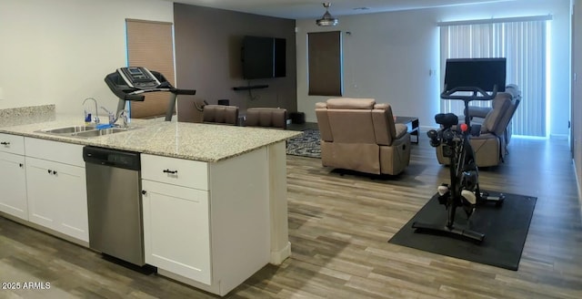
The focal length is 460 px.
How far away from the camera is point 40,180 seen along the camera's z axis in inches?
141

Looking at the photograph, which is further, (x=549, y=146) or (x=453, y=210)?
(x=549, y=146)

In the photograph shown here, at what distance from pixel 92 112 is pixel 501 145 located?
520 centimetres

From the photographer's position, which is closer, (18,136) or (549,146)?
(18,136)

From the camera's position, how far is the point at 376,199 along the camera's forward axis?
461 centimetres

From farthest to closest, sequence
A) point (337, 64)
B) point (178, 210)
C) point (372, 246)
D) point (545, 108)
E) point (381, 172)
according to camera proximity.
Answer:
point (337, 64) → point (545, 108) → point (381, 172) → point (372, 246) → point (178, 210)

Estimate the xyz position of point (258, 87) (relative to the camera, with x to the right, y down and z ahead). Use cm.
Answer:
(-63, -122, 903)

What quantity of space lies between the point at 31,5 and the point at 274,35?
202 inches

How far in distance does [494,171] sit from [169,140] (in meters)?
4.08

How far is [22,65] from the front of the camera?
496 cm

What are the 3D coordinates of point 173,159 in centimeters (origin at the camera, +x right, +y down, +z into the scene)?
(-69, 6, 269)

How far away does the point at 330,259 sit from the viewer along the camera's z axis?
322 cm

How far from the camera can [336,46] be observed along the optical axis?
980 cm

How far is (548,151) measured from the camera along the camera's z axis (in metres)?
6.68

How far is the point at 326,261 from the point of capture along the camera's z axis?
3.20m

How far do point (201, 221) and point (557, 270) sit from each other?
7.44 feet

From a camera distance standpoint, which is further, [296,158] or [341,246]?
[296,158]

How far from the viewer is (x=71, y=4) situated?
18.0ft

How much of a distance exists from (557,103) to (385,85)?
311 cm

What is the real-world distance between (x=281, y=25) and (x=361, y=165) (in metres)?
5.26

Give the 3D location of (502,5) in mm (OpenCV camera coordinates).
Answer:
(3646, -2486, 7945)

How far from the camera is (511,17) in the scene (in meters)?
7.83

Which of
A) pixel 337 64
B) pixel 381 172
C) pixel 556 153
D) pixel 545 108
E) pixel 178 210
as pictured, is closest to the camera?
pixel 178 210
